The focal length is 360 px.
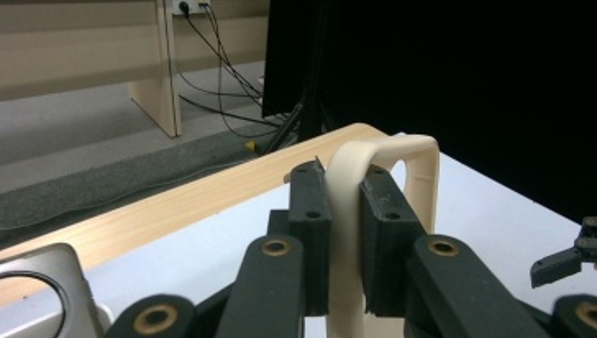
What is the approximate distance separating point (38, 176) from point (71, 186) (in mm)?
161

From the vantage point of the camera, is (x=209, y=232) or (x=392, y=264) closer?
(x=392, y=264)

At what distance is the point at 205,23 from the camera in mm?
1554

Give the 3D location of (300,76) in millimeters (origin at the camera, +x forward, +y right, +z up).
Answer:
(1563, 12, 407)

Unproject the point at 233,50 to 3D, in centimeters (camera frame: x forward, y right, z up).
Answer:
(172.3, -31.1, 57.4)

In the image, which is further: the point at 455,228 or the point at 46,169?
the point at 46,169

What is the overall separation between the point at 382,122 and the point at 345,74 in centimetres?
25.7

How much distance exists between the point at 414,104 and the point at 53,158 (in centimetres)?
152.8

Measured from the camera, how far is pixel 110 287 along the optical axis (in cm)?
34.9

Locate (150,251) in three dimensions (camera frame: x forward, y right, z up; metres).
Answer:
(0.390, -0.161, -0.090)

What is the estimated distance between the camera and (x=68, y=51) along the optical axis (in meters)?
1.334

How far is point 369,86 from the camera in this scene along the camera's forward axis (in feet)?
4.479

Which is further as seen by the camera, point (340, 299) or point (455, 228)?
point (455, 228)

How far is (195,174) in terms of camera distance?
157.3cm

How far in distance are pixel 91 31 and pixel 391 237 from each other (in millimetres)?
1587

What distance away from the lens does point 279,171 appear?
56.6 centimetres

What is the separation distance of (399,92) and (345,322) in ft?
4.135

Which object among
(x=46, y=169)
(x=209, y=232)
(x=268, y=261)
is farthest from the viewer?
(x=46, y=169)

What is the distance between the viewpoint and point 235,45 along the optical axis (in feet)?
5.619

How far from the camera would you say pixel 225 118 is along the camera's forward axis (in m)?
1.996

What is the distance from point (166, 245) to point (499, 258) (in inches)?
15.47

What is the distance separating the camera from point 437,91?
3.784 ft

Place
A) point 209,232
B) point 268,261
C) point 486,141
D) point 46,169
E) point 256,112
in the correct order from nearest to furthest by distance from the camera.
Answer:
point 268,261 < point 209,232 < point 486,141 < point 46,169 < point 256,112
